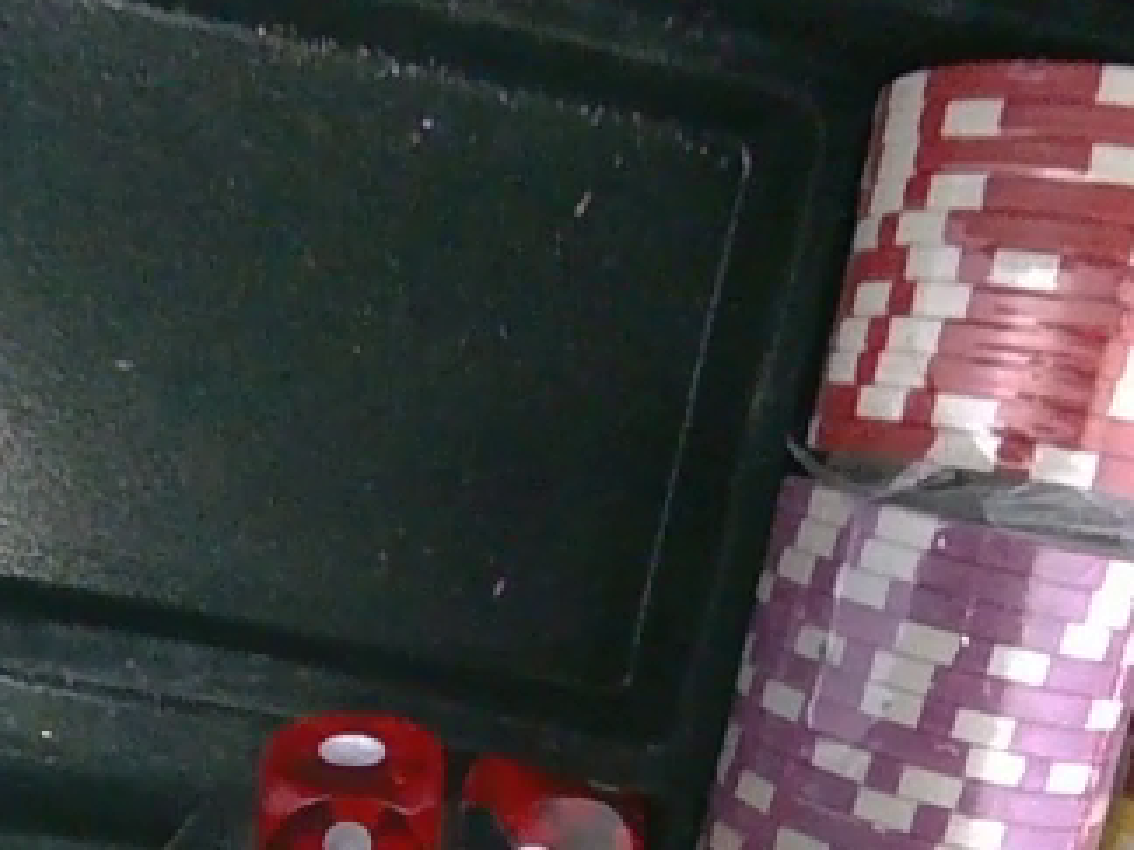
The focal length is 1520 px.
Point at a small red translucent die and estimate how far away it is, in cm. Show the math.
Pixel: (351, 778)
Edges: (257, 830), (439, 830)
Size in pixels = 439 - 257 = 182 px
Physical size ≈ 1.6 cm
Depth = focal length · physical size / size in pixels = 1520 · 1.6 / 182 = 13.4 cm
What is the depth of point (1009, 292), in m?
0.14
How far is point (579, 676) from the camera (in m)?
0.18
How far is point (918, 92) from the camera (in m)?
0.14
